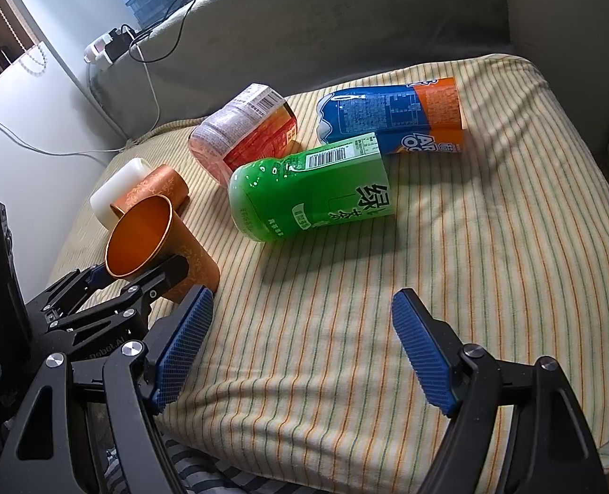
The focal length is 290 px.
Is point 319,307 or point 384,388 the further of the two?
point 319,307

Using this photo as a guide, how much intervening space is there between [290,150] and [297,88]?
183 mm

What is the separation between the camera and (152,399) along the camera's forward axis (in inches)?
2.42

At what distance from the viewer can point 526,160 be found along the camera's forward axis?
0.187 m

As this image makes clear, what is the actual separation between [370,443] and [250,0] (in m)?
0.513

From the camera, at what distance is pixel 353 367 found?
0.171 metres

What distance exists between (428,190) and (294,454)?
21.6 cm

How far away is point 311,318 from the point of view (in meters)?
0.200

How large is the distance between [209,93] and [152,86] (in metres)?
0.134

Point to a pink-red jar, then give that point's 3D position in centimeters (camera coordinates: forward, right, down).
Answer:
(247, 130), at (25.4, -5.4, -10.9)

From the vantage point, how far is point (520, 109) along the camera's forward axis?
208 millimetres

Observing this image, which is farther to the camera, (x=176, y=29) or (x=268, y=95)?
(x=176, y=29)

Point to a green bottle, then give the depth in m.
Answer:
(313, 196), 0.197 m

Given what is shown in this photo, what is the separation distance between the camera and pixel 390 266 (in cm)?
19.7

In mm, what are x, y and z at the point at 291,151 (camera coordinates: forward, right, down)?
(315, -14, -107)

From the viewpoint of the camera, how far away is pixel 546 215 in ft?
0.522

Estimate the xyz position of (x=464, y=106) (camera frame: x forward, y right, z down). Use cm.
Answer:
(24.0, 16.6, -14.0)

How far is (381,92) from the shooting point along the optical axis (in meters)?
0.208
